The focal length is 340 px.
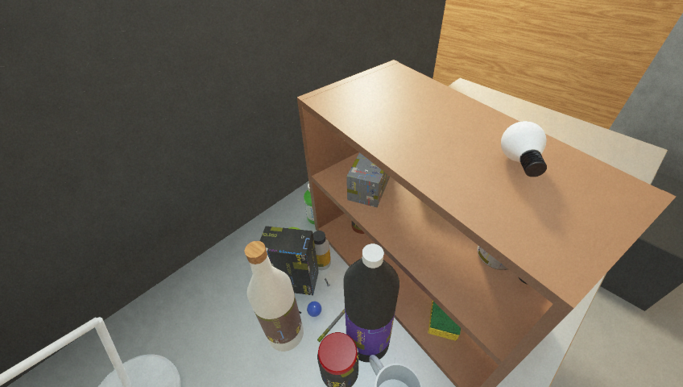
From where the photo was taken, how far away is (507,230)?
0.40 metres

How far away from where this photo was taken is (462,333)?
2.245 ft

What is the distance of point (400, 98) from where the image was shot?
2.007 feet

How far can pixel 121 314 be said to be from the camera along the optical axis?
2.467ft

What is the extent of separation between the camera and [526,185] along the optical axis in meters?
0.45

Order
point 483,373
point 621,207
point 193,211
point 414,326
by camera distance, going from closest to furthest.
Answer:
point 621,207 → point 483,373 → point 414,326 → point 193,211

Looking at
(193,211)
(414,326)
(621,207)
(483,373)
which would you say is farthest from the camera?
(193,211)

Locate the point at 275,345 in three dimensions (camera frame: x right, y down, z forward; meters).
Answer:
(-0.129, 0.299, 0.667)

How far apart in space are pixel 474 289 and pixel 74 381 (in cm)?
77.4

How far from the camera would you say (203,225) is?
3.275 ft

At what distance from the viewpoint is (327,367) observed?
0.56 m

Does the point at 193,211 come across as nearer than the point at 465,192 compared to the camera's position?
No

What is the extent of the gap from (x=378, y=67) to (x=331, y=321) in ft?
1.79

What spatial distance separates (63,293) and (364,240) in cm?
72.0

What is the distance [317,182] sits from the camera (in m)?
0.74

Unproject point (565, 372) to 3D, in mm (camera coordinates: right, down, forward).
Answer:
(979, 785, 1482)

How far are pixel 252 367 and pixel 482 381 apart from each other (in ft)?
1.43

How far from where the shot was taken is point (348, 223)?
0.89 m

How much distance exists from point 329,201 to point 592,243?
1.848ft

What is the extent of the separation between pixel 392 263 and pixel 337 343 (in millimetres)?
268

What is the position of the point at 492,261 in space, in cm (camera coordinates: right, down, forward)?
(25.0, 11.3, 56.0)

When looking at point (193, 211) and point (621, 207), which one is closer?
point (621, 207)

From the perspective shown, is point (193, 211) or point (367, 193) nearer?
point (367, 193)
